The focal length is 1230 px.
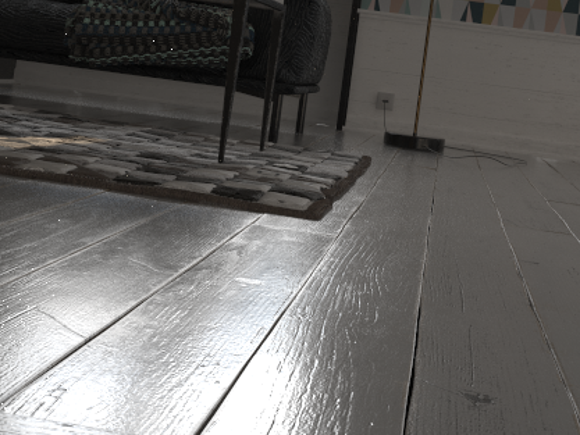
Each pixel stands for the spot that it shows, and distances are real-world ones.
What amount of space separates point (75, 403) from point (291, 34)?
342 centimetres

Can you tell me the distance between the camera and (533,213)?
121 inches

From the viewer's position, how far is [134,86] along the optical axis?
640 cm

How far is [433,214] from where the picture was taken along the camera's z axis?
277 centimetres

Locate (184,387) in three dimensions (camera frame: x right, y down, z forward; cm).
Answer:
(-9, 15, 112)

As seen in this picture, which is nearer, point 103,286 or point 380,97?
point 103,286

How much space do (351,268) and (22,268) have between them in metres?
0.52

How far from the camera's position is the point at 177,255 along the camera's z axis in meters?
1.79

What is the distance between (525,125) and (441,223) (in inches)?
134

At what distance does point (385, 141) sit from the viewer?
514cm

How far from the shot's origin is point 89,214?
2.08 m

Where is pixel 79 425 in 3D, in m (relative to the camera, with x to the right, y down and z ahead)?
(-0.16, 0.16, 0.97)

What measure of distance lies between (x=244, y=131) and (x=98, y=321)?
3.57 m

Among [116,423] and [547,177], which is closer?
[116,423]

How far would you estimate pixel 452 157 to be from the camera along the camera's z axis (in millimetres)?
4805

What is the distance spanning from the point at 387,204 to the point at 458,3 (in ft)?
10.7

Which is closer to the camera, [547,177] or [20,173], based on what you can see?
[20,173]

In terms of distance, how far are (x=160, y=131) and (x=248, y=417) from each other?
9.85 ft

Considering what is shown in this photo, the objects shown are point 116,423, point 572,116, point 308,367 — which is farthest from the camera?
point 572,116

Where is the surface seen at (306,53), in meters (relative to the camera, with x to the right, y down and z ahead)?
(0.06, -0.59, 4.43)

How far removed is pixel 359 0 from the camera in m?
5.91

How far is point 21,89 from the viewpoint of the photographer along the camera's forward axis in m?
5.87

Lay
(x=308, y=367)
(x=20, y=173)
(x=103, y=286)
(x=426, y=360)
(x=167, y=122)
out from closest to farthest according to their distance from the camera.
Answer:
(x=308, y=367)
(x=426, y=360)
(x=103, y=286)
(x=20, y=173)
(x=167, y=122)
